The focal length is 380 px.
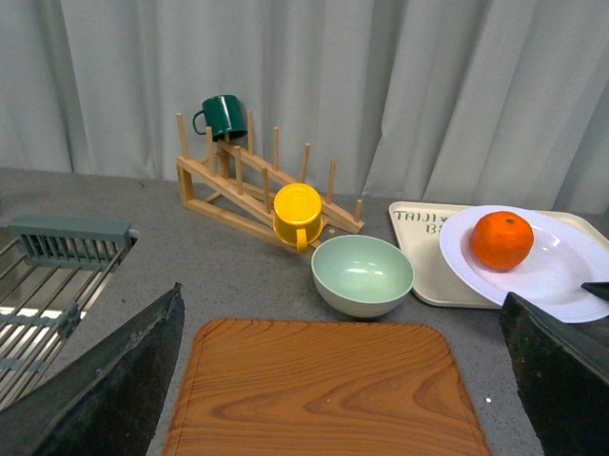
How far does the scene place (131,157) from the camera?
0.77 metres

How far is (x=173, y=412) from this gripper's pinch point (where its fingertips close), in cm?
33.4

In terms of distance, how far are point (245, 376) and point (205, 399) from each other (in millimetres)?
47

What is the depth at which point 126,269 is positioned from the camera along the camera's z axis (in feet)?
1.83

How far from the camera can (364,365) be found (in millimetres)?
424

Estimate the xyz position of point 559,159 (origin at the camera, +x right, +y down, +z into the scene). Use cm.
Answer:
(48.7, -14.2, 71.7)

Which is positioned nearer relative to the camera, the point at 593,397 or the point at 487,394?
the point at 593,397

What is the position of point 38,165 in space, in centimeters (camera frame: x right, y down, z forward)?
(-55.6, -14.2, 78.8)

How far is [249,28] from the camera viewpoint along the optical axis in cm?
62.8

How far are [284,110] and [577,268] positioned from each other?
540 mm

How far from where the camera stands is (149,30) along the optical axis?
64.3 cm

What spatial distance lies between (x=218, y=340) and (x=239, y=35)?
501mm

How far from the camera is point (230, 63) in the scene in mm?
665

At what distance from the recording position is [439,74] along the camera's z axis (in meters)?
0.65

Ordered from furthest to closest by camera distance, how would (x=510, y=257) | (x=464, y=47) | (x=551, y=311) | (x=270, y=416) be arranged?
1. (x=464, y=47)
2. (x=510, y=257)
3. (x=551, y=311)
4. (x=270, y=416)

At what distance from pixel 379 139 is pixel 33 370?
25.22 inches

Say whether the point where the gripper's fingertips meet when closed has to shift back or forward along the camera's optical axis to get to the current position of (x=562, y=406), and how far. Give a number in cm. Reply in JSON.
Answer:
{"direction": "back", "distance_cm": 2.5}

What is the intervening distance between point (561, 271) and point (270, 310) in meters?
0.44

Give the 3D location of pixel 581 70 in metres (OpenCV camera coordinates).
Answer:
(0.463, -0.272, 0.628)

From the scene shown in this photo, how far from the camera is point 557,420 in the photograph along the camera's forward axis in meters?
0.08

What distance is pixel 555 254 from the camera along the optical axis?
1.956ft

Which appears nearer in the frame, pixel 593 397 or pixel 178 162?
pixel 593 397

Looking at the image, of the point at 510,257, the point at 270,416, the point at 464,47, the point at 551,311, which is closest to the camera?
the point at 270,416

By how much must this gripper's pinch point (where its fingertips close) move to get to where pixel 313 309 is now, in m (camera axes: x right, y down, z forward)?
(0.002, 0.082, 0.403)

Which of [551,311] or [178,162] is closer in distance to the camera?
[551,311]

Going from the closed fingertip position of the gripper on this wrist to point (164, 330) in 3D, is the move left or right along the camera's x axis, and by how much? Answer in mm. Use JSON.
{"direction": "left", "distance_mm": 42}

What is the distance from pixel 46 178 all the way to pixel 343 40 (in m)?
0.65
